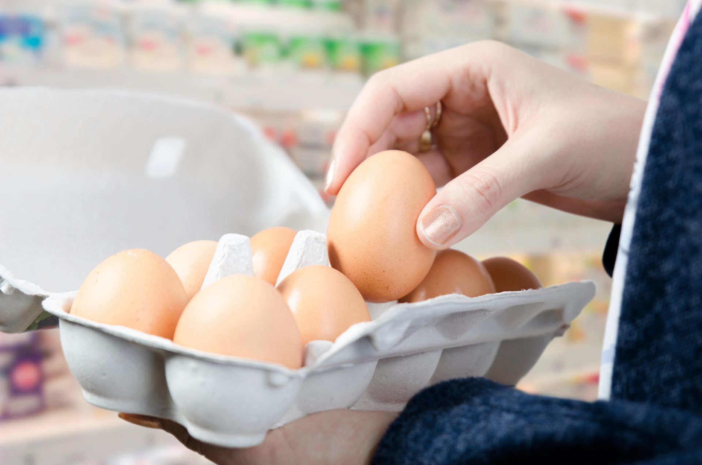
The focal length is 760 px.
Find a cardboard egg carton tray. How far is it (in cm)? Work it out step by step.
Location: (325, 370)
Edges: (77, 378), (587, 303)
Size in pixels = √((587 − 77)² + (378 − 303)²) = 515 px
True size ≈ 19.5 cm
Depth = focal length × true size / size in pixels = 760 × 19.5 / 515 = 28.8 cm
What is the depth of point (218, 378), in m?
0.261
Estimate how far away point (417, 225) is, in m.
0.332
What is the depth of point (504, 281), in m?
0.387
